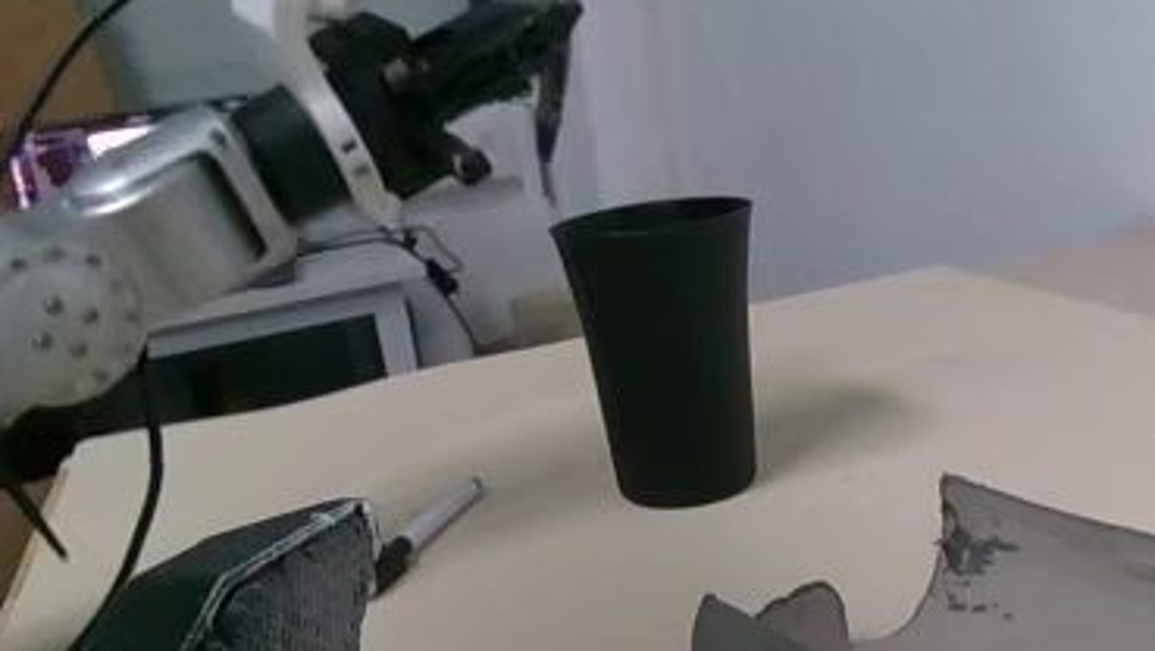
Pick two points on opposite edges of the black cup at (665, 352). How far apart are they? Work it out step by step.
Actual span ≈ 6.4 cm
Edges: (589, 354), (749, 350)
Apparent span = √((749 - 589)² + (354 - 350)²) = 160 px
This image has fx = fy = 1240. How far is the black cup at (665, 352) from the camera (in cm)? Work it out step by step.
Depth = focal length × actual span / apparent span = 1240 × 6.4 / 160 = 49.6 cm
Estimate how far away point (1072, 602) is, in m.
0.342
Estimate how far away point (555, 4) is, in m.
0.451
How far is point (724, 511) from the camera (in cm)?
49.4
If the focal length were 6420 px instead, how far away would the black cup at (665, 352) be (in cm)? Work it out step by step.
Depth = focal length × actual span / apparent span = 6420 × 6.4 / 160 = 256.8 cm
